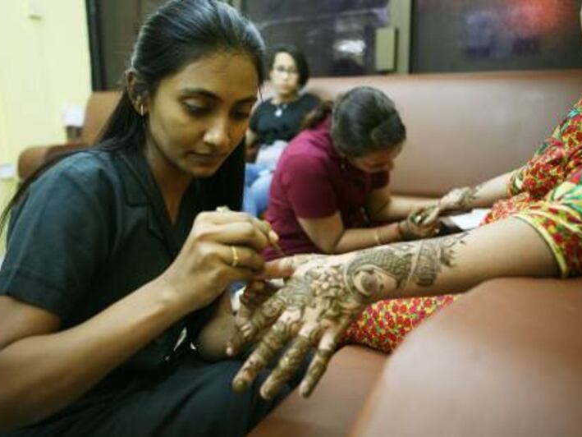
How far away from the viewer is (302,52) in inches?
118

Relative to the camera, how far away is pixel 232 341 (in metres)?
0.68

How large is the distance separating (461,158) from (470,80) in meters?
0.36

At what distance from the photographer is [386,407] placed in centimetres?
41

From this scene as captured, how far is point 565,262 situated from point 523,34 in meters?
2.34

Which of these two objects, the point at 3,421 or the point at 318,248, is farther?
the point at 318,248

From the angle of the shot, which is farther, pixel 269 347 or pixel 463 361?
pixel 269 347

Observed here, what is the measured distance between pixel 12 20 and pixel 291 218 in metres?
2.68

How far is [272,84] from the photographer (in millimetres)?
2936

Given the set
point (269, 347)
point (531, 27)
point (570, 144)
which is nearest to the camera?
point (269, 347)

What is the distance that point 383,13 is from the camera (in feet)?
9.47

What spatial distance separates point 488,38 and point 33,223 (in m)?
2.62

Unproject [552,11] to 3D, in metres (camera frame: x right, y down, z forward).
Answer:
(1.30, -1.03, 2.47)

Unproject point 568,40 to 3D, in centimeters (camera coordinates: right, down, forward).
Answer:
(137, -88, 246)

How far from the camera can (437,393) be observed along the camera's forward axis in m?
0.41

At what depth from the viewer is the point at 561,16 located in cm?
245

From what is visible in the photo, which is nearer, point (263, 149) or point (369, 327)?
point (369, 327)

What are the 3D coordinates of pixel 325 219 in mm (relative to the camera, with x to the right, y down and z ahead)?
(110, 4, 1583)

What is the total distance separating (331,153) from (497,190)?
53 centimetres

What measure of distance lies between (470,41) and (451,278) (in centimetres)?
238

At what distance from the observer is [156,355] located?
0.83 meters

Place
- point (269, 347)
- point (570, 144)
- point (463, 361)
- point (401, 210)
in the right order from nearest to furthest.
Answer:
point (463, 361)
point (269, 347)
point (570, 144)
point (401, 210)

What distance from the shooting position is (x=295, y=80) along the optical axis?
2.85 meters
